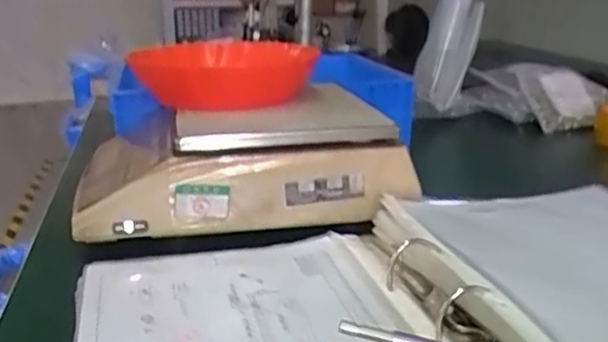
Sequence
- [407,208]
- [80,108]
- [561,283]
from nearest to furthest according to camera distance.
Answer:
[561,283], [407,208], [80,108]

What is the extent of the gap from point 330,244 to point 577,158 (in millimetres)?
552

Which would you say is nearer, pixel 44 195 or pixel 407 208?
pixel 407 208

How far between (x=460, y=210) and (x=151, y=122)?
37.0 centimetres

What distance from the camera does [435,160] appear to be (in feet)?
3.466

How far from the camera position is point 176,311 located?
471 millimetres

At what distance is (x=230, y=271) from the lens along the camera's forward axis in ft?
1.717

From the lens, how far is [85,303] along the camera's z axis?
1.548ft

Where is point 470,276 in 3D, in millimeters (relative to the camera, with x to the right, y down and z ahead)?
(116, 74, 453)

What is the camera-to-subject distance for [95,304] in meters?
0.472

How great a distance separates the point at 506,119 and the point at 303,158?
542 mm

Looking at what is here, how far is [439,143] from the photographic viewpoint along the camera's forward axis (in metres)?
1.037

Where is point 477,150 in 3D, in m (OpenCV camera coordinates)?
(0.274, -0.032, 1.024)

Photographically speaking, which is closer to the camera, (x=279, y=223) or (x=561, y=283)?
(x=561, y=283)

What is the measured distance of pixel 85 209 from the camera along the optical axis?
55.8 cm

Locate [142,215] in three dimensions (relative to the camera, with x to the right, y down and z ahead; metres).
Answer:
(-0.139, 0.038, 0.555)

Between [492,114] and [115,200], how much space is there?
0.649 metres

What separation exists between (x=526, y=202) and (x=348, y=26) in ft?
3.020

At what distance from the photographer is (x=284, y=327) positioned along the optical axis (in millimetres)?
452

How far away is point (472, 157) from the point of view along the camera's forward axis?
3.389 feet

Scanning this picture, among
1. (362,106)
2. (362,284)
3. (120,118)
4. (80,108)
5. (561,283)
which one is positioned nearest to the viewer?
(561,283)

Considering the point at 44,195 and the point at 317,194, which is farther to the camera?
the point at 44,195

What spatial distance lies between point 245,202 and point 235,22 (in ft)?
7.666
